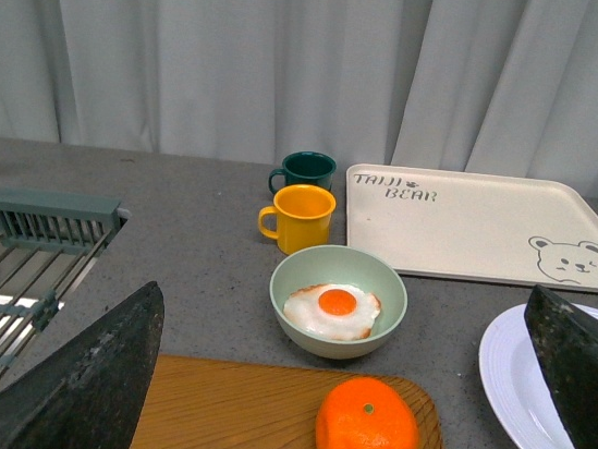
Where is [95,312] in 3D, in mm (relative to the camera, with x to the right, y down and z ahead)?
(-217, 93, 463)

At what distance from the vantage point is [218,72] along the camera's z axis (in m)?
0.683

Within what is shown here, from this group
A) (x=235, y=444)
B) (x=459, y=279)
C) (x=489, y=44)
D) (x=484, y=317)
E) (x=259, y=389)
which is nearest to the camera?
(x=235, y=444)

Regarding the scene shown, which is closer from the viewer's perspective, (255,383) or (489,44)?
(255,383)

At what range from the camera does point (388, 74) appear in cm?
64.9

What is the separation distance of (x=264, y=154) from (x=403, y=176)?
242 mm

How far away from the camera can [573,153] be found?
27.37 inches

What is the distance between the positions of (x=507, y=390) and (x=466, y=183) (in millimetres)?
436

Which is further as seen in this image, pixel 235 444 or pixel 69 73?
pixel 69 73

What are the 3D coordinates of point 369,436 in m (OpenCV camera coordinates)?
(0.048, 0.145, 0.297)

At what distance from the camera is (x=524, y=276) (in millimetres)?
544

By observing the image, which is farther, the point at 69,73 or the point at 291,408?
the point at 69,73

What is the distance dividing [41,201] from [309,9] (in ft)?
1.576

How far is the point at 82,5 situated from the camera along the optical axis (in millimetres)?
640

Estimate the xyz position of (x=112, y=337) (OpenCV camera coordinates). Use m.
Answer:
(-0.033, 0.020, 0.078)

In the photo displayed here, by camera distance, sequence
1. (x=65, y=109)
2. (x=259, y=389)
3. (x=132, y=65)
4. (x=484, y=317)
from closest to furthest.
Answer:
1. (x=259, y=389)
2. (x=484, y=317)
3. (x=132, y=65)
4. (x=65, y=109)

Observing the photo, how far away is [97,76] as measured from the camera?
2.318ft

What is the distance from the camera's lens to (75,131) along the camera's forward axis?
79.1 centimetres

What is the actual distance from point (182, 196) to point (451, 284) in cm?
40.6

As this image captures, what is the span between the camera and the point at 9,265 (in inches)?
24.66

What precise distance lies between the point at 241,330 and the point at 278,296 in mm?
55

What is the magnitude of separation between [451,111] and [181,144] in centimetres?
45.8

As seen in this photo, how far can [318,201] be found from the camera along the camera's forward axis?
562 mm
